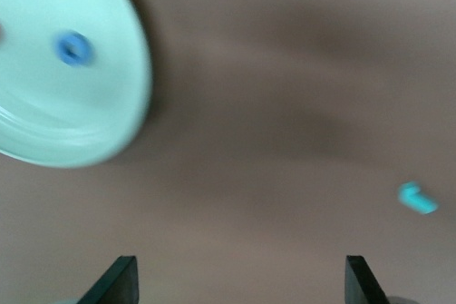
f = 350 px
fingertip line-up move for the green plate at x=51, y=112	Left 16.9 cm, up 6.5 cm
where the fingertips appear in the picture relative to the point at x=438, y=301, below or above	Above
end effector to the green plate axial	13.4 cm
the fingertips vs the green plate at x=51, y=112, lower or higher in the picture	Lower
